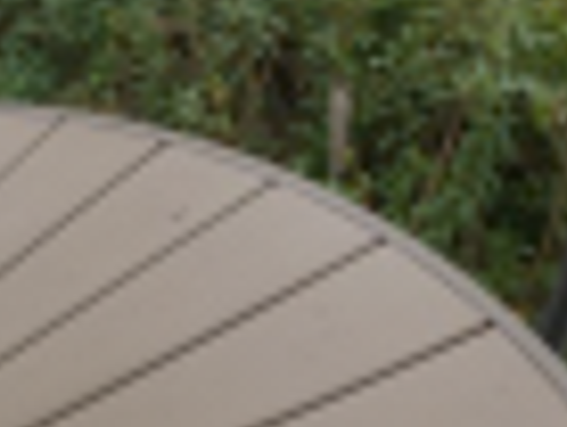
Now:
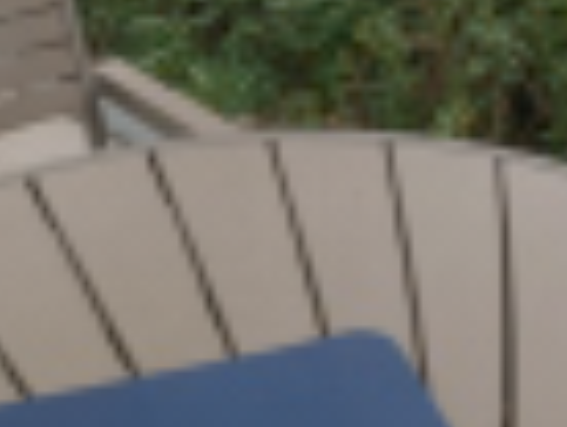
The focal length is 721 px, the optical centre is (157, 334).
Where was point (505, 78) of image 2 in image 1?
[256, 52]
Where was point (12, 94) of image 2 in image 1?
out of view
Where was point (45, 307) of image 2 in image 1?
out of view
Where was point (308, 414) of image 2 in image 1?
out of view
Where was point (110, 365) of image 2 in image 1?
out of view
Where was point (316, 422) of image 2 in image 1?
out of view
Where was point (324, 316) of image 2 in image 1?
out of view
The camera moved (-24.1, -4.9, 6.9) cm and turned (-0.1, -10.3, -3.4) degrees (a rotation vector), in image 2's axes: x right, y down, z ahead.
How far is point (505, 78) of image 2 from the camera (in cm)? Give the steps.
In image 1: (256, 52)
Lens distortion: too large to triangulate
Estimated depth ≈ 142.0 cm
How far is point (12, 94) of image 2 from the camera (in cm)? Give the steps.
In image 1: out of view, so can't triangulate
Estimated depth ≈ 81.7 cm
